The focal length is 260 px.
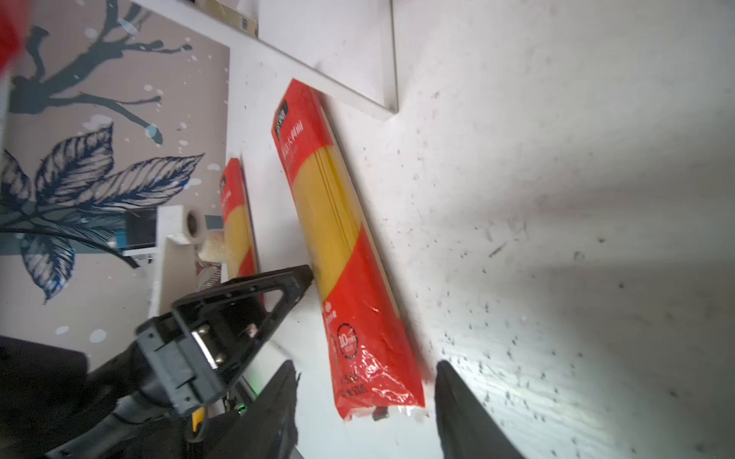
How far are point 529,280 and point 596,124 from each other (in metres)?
0.065

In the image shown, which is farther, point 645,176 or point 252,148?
point 252,148

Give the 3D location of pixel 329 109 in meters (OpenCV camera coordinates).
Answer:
(-0.036, -0.109, 0.258)

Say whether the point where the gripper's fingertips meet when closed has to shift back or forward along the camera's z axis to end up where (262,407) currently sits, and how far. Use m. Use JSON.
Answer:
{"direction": "back", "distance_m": 0.024}

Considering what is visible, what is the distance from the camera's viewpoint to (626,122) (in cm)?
9.6

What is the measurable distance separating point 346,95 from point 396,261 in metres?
0.105

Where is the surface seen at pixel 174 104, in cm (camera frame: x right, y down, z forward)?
(-44.1, -26.1, 59.3)

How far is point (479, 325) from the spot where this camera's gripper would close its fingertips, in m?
0.072

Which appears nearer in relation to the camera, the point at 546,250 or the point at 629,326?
the point at 629,326

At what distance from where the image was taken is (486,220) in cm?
13.4

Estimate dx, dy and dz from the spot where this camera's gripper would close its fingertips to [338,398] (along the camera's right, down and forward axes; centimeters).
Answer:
(-1.8, 6.3, 8.6)

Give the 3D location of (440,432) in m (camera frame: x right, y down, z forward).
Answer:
(0.025, 0.066, 0.087)

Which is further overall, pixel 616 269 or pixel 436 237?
pixel 436 237

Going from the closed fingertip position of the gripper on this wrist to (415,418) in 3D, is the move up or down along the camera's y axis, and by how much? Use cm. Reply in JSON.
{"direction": "down", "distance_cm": 6.3}

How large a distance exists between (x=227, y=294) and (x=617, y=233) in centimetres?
21.2

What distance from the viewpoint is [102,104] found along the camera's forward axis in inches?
20.40

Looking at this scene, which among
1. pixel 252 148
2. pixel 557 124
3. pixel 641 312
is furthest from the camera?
pixel 252 148

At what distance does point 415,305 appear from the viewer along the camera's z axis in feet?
0.545

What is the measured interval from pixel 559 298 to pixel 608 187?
1.78 inches

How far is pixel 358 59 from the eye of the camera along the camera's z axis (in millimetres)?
225

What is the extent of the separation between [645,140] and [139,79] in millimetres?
793

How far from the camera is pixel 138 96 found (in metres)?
0.552

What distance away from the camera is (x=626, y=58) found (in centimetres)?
9.7

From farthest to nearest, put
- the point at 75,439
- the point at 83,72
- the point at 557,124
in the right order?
the point at 83,72, the point at 75,439, the point at 557,124

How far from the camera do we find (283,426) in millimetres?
79

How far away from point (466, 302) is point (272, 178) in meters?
0.311

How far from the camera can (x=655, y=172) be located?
9.0 centimetres
